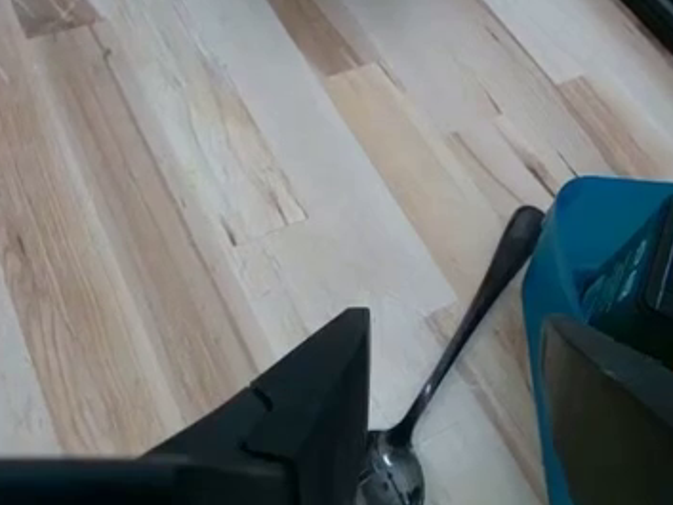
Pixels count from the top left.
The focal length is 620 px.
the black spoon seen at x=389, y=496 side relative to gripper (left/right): left
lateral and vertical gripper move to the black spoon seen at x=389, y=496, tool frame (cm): left: 1.4 / down: 11.5
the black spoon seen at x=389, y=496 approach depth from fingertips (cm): 8.3
